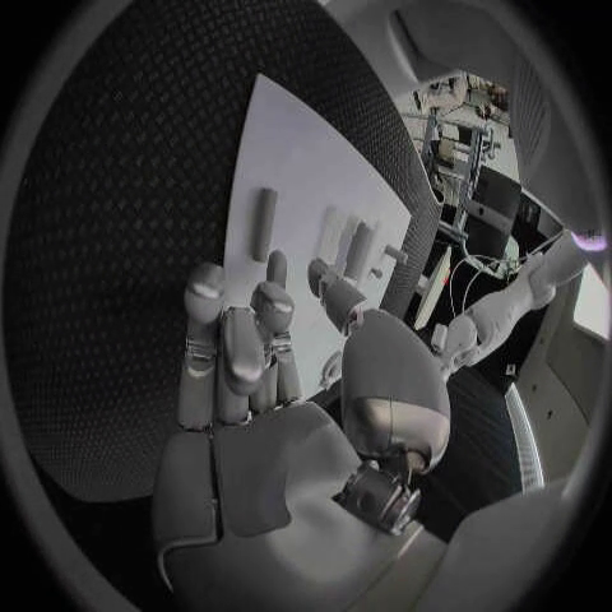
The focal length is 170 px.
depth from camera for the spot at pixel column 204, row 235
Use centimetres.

12.6 cm.

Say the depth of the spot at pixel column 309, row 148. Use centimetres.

13.9 cm.

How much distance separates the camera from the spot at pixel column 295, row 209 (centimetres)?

16.2 cm.

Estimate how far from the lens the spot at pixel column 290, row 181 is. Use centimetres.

14.5 cm.

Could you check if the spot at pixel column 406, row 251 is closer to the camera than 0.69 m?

Yes.

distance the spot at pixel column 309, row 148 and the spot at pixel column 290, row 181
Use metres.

0.034 m.

